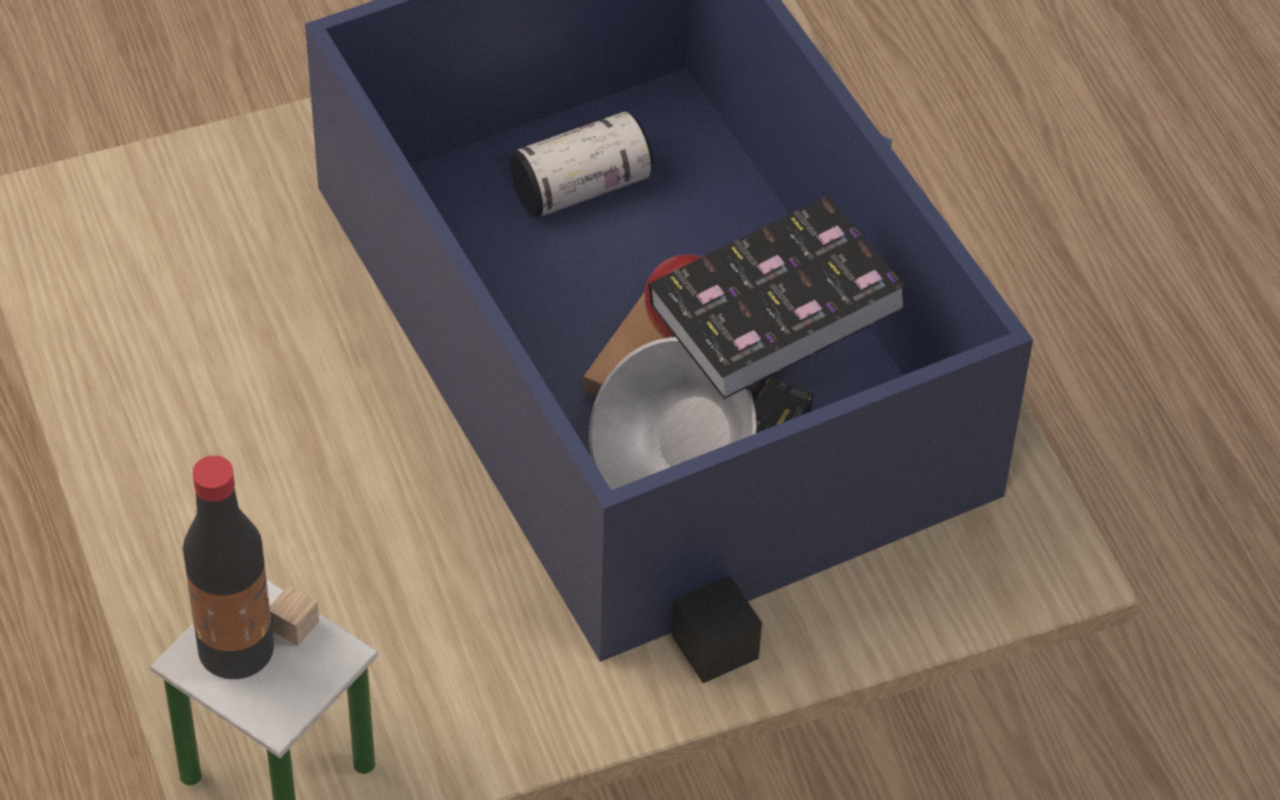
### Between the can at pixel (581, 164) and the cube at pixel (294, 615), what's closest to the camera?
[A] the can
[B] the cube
B

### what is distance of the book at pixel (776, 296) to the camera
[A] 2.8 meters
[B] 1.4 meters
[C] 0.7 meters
A

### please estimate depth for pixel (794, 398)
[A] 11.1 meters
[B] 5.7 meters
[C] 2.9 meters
C

